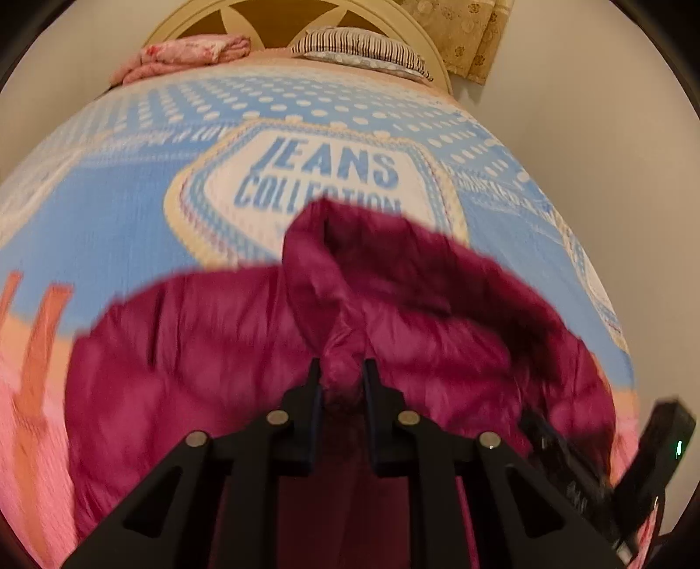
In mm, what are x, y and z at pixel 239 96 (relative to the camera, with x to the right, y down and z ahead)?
(-202, -401, 390)

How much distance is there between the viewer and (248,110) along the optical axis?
35.1cm

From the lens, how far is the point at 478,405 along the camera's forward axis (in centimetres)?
15.0

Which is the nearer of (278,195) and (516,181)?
(278,195)

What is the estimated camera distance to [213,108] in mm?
345

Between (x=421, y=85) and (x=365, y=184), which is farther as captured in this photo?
(x=421, y=85)

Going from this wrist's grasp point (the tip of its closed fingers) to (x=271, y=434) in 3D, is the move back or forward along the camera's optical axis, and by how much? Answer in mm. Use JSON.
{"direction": "back", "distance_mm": 67}

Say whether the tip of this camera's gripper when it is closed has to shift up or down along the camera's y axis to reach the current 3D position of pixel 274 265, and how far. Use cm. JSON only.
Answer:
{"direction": "up", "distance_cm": 5.7}

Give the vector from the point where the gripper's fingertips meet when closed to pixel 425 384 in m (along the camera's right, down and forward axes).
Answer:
(0.052, 0.017, 0.022)

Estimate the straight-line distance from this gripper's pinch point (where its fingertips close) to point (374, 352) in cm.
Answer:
3.3

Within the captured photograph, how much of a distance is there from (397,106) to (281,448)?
665 millimetres

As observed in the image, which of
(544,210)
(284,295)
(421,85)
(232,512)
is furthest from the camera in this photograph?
(421,85)

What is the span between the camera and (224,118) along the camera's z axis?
32.2 cm

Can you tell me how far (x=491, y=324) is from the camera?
170mm

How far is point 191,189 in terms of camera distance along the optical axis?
224 millimetres

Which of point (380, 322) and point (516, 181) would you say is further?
point (516, 181)

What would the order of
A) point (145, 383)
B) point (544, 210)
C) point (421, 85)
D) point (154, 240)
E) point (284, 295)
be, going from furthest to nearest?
point (421, 85) → point (544, 210) → point (154, 240) → point (284, 295) → point (145, 383)

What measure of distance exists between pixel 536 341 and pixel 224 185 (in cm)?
30.5

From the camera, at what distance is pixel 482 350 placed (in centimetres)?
16.6

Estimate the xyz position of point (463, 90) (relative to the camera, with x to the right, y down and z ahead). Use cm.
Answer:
(71.3, -122.4, 109.5)

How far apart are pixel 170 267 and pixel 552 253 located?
1.519 ft

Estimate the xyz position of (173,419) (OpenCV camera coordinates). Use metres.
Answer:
(-0.080, 0.057, 0.100)

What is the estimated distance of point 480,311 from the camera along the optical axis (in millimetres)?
167

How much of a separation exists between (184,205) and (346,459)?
9.71 inches

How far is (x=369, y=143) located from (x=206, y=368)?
35.4 centimetres

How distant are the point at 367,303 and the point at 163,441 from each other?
0.453 ft

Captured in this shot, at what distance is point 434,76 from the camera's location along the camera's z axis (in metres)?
0.968
